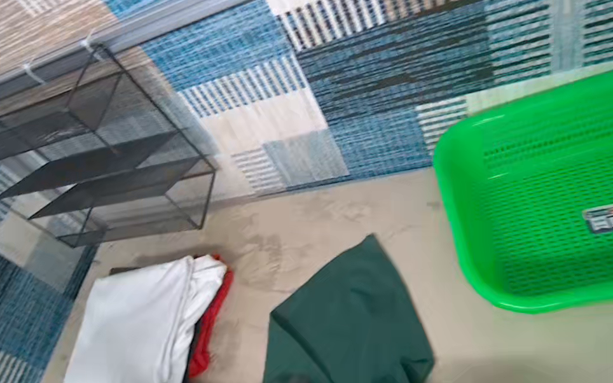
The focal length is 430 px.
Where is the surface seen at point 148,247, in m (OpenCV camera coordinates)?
(-0.333, 0.109, 0.889)

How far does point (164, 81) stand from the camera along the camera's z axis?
0.68m

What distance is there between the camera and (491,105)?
25.20 inches

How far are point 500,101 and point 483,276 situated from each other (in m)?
0.27

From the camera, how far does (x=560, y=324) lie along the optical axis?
51.4 centimetres

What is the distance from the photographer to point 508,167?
2.088 feet

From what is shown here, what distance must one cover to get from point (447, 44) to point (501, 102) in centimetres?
12.7

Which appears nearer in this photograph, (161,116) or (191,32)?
(191,32)

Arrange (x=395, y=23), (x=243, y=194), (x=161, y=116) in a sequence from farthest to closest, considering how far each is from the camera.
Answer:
(x=243, y=194), (x=161, y=116), (x=395, y=23)

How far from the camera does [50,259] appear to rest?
36.47 inches

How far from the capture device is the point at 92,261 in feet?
3.31

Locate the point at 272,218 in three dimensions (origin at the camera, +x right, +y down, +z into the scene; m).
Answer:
(-0.065, 0.045, 0.792)

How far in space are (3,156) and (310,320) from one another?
0.53m

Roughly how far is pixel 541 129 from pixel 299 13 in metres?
0.36

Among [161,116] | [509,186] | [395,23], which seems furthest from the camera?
[161,116]

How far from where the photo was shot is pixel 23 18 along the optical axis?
60.4 cm

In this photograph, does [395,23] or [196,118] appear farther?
[196,118]

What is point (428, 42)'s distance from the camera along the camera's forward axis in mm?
576

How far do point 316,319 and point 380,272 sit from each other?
0.369 feet

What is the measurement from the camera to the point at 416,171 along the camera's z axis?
2.376 ft

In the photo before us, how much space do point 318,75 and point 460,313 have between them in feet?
1.19

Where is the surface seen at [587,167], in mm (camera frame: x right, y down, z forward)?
(379, -32, 602)
